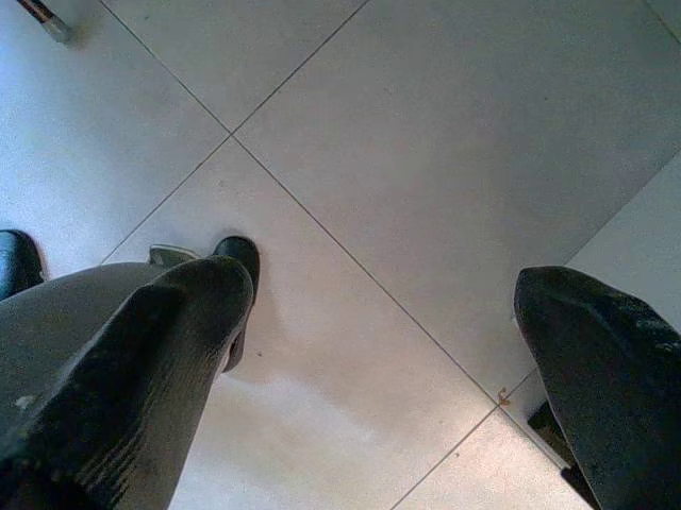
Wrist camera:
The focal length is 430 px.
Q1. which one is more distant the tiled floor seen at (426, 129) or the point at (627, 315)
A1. the tiled floor seen at (426, 129)

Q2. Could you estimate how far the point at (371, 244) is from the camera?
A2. 24.2 inches

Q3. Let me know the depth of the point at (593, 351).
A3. 2.8 inches

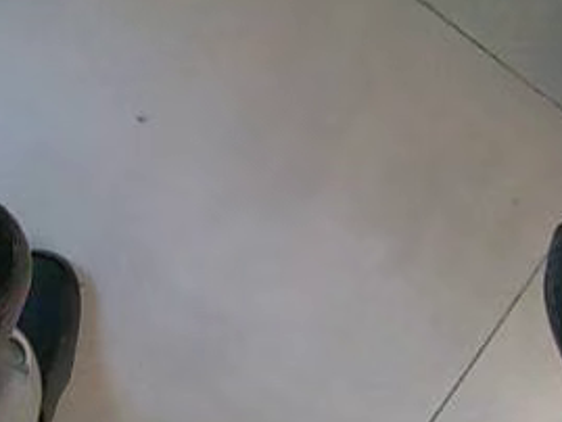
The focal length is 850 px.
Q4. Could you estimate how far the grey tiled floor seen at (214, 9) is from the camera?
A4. 24.1 inches

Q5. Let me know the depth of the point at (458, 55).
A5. 25.5 inches

